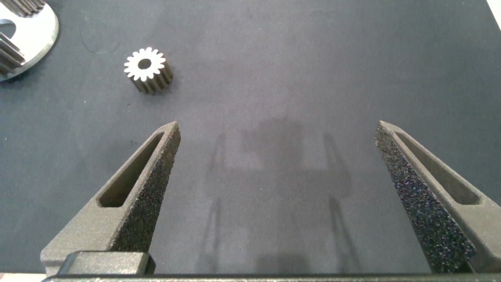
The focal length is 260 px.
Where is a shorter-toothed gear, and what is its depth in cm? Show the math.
Pixel: (149, 71)
Edge pixels: (137, 52), (159, 90)
Size in the image = sqrt((159 - 137)^2 + (90 - 52)^2) = 44 px
Real size ≈ 4.4 cm
Distance from the camera = focal length * real size / size in the image = 260 * 4.4 / 44 = 26.0 cm
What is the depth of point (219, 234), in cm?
21.5
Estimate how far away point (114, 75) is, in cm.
28.5
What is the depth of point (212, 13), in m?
0.317
